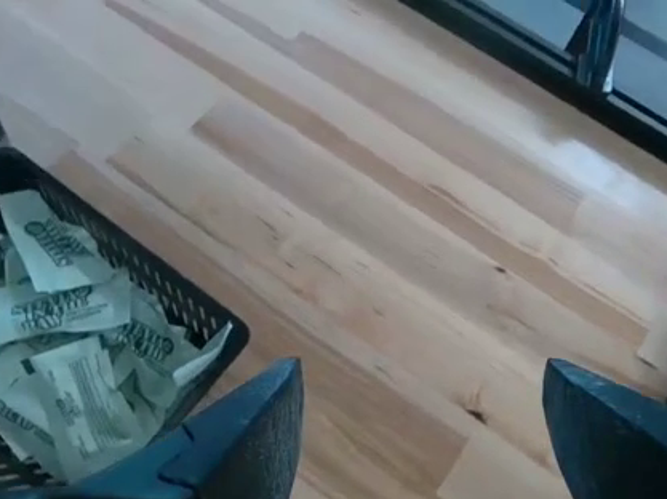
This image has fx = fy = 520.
In order to align with the pale sachet near (64,264), should the arm translate left or right?
Left

would 8 inches of forward travel leave the gripper short of the pale sachet near (64,264)
Answer yes or no.
No

